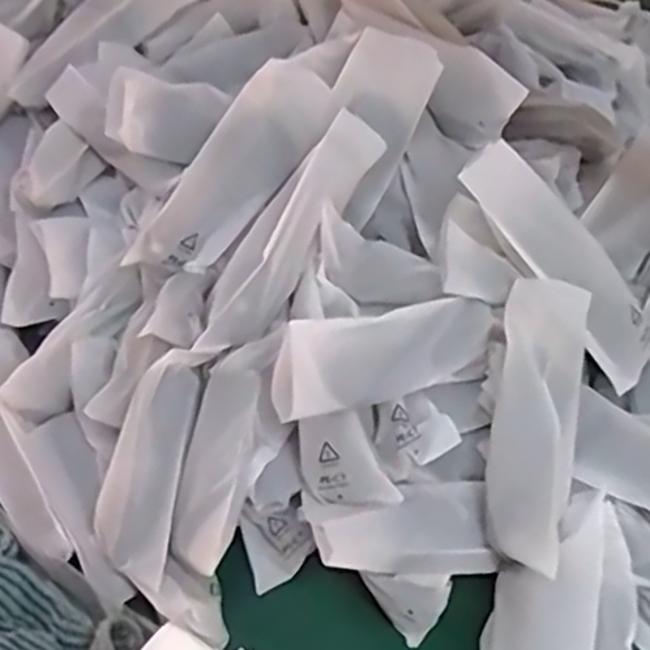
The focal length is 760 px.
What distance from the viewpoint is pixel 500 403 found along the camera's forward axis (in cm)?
41.6

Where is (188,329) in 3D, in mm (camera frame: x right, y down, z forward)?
(-76, 3, 420)

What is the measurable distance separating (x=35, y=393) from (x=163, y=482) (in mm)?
101

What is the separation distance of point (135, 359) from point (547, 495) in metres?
0.239

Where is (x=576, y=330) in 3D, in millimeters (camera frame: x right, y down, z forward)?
(137, 4, 424)

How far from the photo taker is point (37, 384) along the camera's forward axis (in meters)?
0.431

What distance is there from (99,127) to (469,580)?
34.6 cm

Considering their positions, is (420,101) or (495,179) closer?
(495,179)

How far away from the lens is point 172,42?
530 millimetres

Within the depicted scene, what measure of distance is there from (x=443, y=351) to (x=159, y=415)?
0.158 m

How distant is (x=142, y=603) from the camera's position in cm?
40.3

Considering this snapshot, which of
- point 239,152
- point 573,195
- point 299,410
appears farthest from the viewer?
point 573,195

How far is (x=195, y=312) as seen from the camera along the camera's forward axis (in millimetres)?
424

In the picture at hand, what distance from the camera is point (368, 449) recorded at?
1.350ft

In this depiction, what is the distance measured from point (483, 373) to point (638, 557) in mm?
126

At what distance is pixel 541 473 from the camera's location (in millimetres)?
408

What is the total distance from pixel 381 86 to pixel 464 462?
0.227m

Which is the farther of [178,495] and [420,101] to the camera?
[420,101]

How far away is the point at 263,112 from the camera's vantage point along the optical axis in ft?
1.495

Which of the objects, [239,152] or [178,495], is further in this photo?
[239,152]

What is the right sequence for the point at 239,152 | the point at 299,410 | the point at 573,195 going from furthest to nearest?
the point at 573,195, the point at 239,152, the point at 299,410

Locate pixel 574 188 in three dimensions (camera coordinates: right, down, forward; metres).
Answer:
(0.161, -0.088, 0.506)

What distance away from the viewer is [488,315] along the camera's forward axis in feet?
1.417
